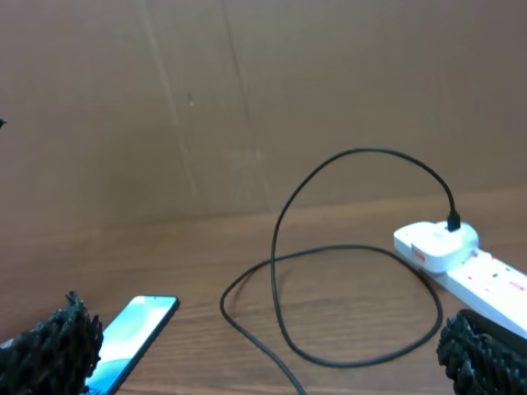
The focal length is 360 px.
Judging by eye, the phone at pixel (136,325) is 437 millimeters from the camera.
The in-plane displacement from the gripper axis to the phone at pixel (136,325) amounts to 177 millimeters left and 256 millimeters down.
